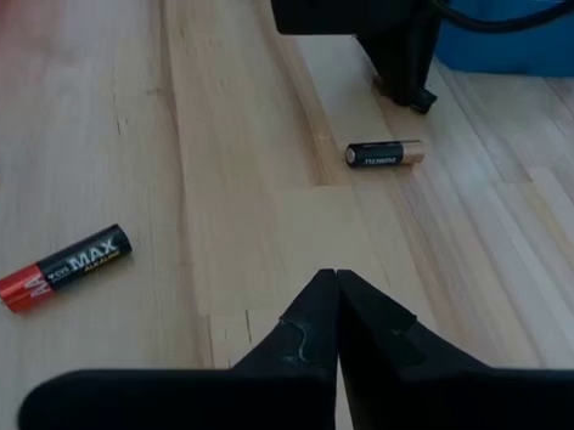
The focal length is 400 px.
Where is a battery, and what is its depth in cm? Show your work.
Position in the image: (38, 282)
Endpoints: (55, 253), (69, 282)
Span in the image = √((69 - 55)² + (282 - 253)²) = 32 px
Physical span ≈ 1.3 cm
Distance = focal length · physical span / span in the image = 400 · 1.3 / 32 = 16.2 cm
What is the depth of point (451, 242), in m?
0.224
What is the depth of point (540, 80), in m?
0.348
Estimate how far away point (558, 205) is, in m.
0.263
